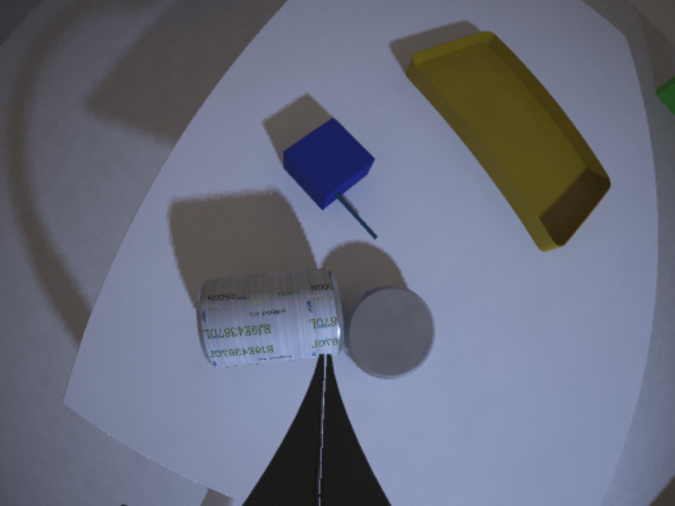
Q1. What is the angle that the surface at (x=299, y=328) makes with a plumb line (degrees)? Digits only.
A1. 73

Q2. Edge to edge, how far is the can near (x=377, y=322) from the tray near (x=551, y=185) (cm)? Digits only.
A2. 17.6

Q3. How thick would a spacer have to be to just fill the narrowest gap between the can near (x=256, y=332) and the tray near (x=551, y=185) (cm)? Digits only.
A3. 23.4

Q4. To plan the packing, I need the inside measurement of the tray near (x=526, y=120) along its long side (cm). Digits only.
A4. 29.6

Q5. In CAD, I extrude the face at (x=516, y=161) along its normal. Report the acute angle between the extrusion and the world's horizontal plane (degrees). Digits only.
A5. 90

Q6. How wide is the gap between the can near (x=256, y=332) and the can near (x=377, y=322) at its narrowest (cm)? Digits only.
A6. 0.5

